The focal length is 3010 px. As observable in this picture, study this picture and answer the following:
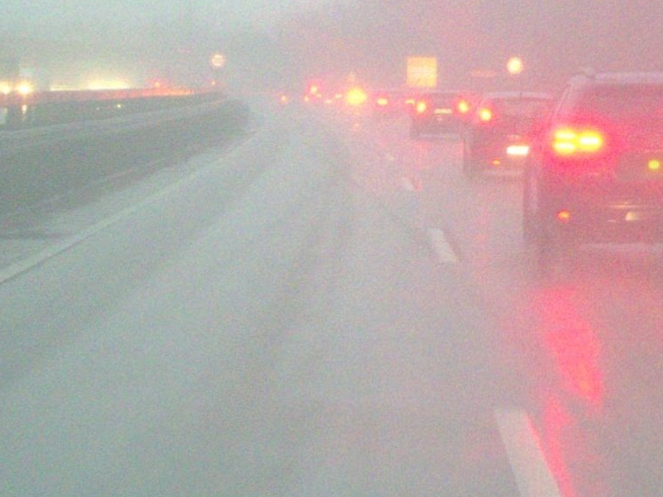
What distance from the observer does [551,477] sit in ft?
38.5

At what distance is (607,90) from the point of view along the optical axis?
23.4m

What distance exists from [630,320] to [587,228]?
784mm

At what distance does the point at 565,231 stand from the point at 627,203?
0.55m

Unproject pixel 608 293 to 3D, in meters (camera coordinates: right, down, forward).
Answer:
(2.15, 0.35, 23.37)

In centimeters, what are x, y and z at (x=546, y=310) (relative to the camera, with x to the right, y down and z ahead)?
(168, 48, 2345)

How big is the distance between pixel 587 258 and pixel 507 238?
640mm

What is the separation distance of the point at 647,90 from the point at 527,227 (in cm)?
143

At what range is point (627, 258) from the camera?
23.3 meters

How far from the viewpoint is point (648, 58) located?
23.4 m

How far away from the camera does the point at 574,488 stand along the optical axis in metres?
11.5

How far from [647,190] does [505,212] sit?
113 cm

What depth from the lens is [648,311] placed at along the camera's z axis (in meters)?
23.4

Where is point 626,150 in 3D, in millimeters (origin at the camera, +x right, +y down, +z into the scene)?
(2301, -756, 23382)

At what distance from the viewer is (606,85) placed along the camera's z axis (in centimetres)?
2335

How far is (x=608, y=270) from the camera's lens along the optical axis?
23.4m

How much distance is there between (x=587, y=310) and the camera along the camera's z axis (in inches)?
921

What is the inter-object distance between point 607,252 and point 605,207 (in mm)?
354
